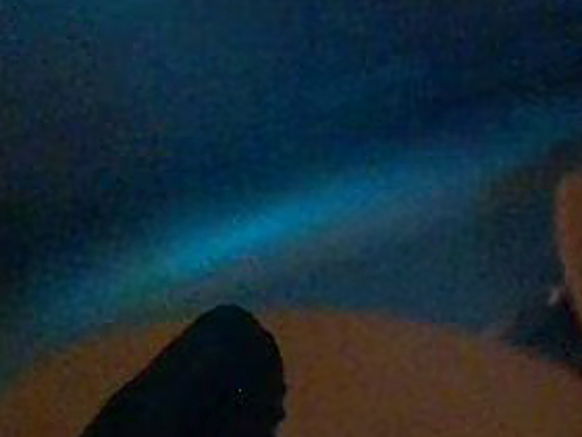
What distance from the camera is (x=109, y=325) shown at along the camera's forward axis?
1.069 ft

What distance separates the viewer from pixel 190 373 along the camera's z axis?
87mm

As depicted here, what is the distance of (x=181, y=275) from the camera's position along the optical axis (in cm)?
33.3

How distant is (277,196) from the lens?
0.340 meters

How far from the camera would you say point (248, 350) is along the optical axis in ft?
0.314
